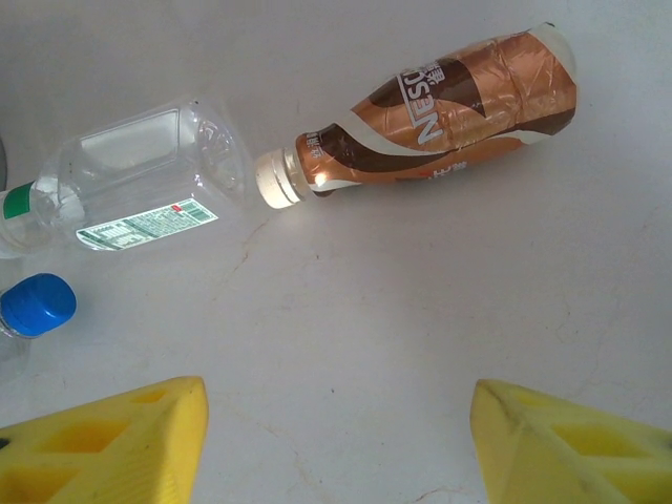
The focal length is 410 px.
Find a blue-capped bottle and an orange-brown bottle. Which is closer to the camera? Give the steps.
Blue-capped bottle: at (40, 303), depth ≈ 21.4 cm
Orange-brown bottle: at (498, 95), depth ≈ 18.8 cm
Depths: 18.8 < 21.4
Answer: orange-brown bottle
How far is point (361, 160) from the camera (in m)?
0.209
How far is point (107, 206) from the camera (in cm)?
21.2
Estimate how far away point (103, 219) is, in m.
0.215
